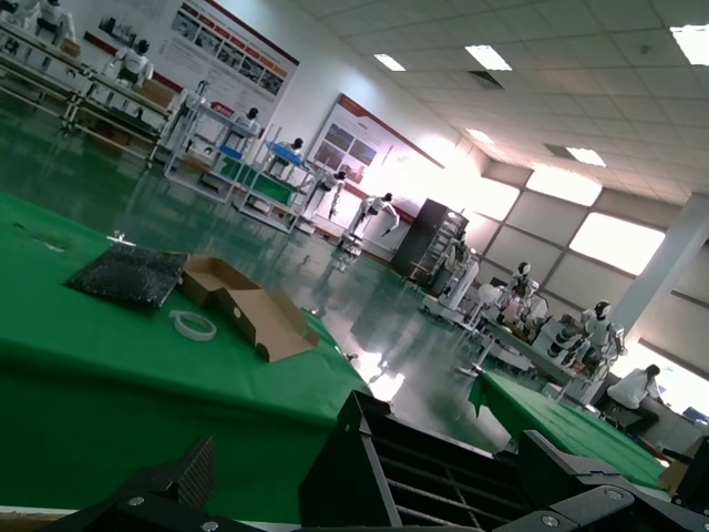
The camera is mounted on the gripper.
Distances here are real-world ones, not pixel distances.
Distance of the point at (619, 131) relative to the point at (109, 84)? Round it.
approximately 7.1 metres
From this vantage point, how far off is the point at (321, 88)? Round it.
approximately 8.2 metres
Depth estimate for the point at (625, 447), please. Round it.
approximately 2.1 metres
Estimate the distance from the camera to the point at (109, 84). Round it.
approximately 5.7 metres
